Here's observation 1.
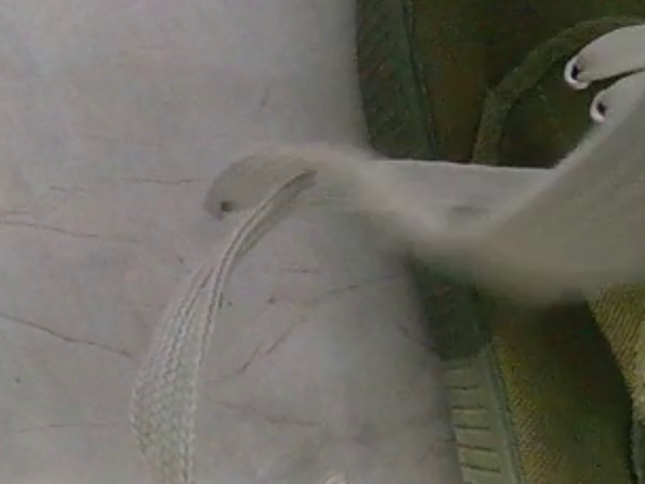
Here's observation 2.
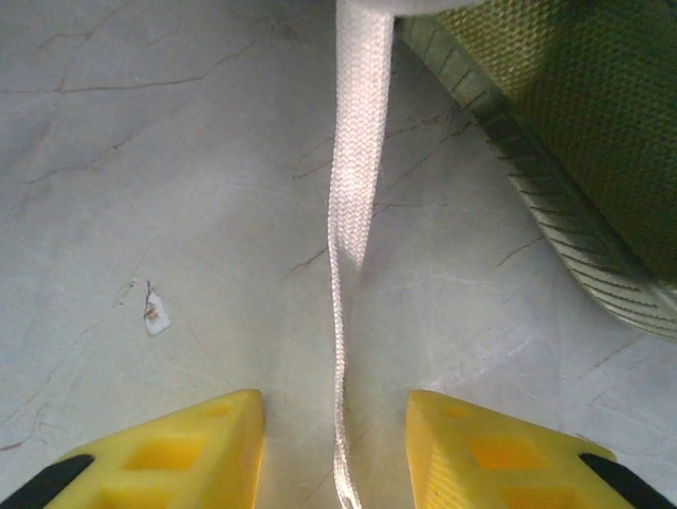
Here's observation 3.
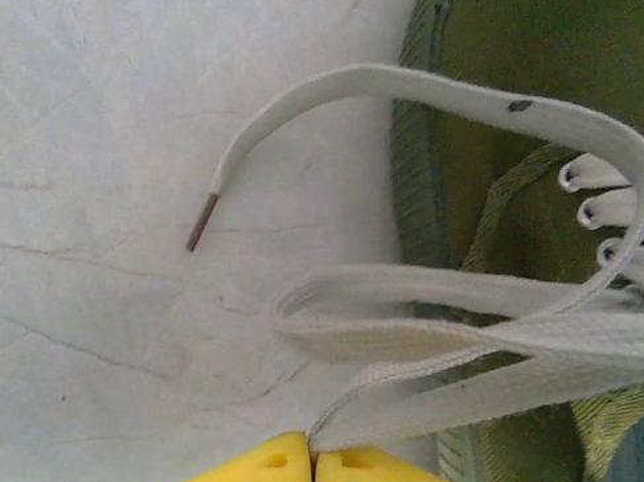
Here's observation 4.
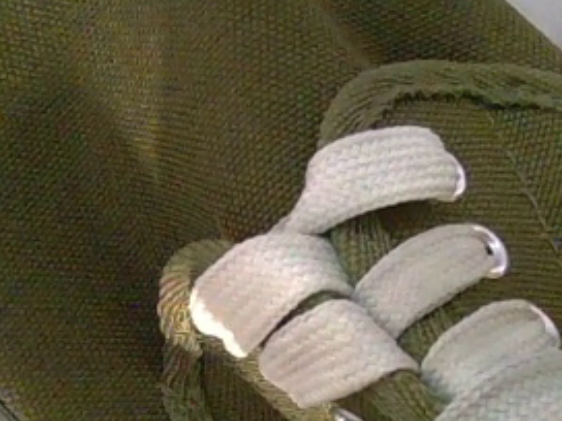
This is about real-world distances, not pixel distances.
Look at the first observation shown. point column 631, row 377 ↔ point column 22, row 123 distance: 15 cm
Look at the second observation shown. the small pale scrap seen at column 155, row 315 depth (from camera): 9 cm
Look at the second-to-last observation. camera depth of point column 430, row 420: 8 cm
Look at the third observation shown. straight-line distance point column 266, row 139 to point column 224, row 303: 5 cm
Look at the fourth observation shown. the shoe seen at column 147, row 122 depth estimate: 12 cm
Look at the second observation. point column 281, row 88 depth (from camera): 10 cm
